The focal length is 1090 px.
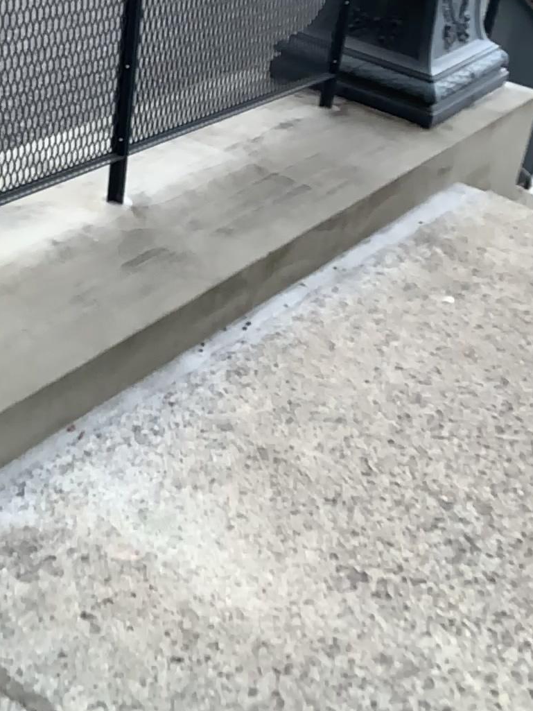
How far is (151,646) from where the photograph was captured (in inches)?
71.3

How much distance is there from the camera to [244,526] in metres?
2.09

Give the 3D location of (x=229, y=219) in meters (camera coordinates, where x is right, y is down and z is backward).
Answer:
(-0.10, -0.35, -2.83)

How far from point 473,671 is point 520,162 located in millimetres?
2950

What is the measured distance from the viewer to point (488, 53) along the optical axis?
12.8ft

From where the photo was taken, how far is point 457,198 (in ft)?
11.8

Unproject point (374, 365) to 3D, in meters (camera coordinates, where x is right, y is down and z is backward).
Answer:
(0.26, 0.02, -2.64)

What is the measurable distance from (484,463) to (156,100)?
4.07ft

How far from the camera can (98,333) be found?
7.54 ft

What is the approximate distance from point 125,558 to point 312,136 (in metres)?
1.79

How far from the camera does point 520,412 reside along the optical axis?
256cm

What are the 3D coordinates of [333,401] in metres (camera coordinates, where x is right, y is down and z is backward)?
(0.15, 0.10, -2.48)

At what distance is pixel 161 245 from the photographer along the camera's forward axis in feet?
8.75

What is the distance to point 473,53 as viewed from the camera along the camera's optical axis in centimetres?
380

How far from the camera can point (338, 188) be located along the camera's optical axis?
121 inches
